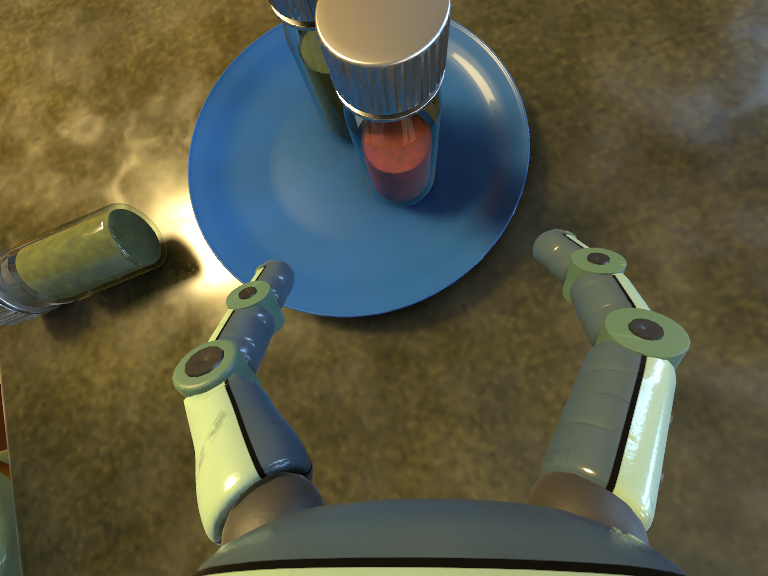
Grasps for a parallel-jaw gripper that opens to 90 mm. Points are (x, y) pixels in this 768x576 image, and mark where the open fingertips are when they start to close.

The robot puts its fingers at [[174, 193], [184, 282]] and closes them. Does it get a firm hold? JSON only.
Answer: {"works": false, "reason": "slips"}

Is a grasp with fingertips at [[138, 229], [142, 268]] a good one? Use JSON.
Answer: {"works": false, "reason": "too_narrow"}

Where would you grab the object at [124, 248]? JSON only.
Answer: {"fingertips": [[104, 211], [126, 320]]}

